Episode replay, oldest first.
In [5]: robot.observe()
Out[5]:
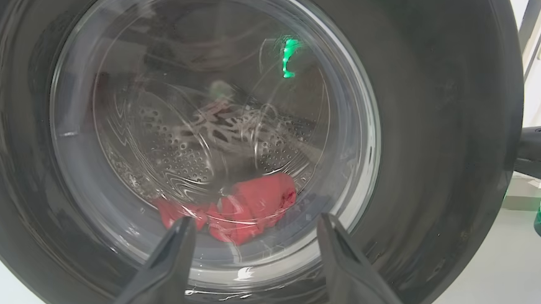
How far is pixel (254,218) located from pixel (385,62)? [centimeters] 23.4 centimetres
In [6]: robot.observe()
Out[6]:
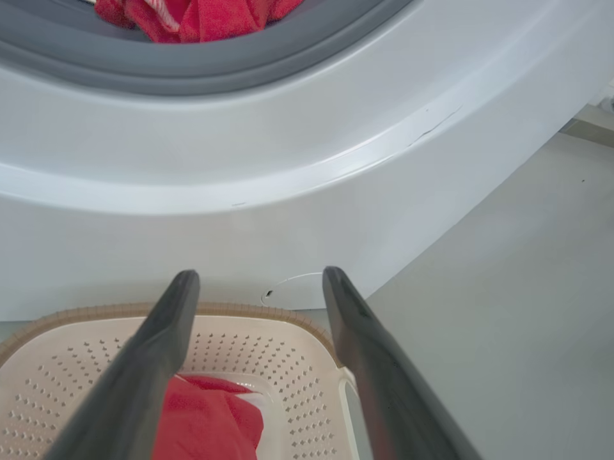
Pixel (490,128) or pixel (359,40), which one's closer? Pixel (359,40)
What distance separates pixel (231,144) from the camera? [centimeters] 20.5 centimetres
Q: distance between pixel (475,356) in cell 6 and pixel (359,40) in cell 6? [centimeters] 52.9 centimetres
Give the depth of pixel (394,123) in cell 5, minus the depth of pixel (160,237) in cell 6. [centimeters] 5.8 centimetres
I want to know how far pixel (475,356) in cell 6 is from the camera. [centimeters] 52.5 centimetres
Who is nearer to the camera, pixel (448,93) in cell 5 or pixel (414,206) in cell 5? Pixel (448,93) in cell 5
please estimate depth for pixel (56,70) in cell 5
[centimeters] 27.6 centimetres
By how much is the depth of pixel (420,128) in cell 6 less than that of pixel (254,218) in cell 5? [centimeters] 17.2 centimetres
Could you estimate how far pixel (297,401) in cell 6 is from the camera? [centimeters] 33.3 centimetres
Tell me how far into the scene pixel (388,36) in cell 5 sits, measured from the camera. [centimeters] 26.2 centimetres
